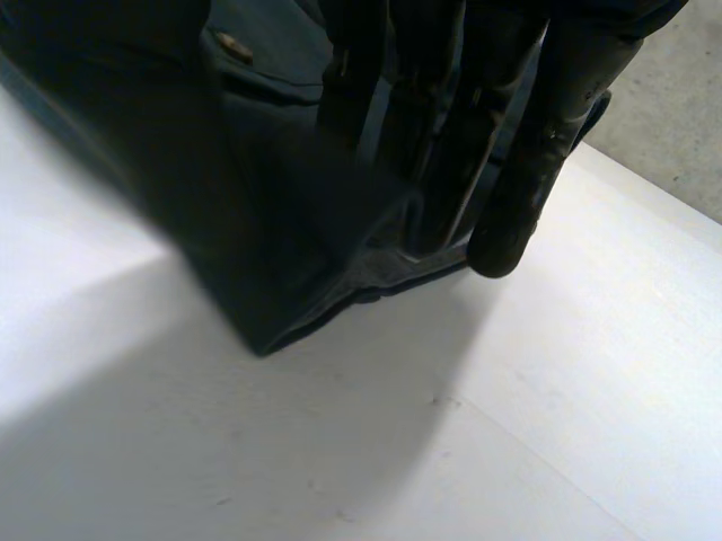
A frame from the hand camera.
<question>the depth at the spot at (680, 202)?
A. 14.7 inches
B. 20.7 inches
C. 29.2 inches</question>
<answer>B</answer>
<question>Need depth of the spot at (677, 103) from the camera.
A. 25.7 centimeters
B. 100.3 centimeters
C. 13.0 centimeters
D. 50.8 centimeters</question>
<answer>D</answer>
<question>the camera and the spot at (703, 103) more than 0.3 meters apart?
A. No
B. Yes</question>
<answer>B</answer>
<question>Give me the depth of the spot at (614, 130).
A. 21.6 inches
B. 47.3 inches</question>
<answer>A</answer>
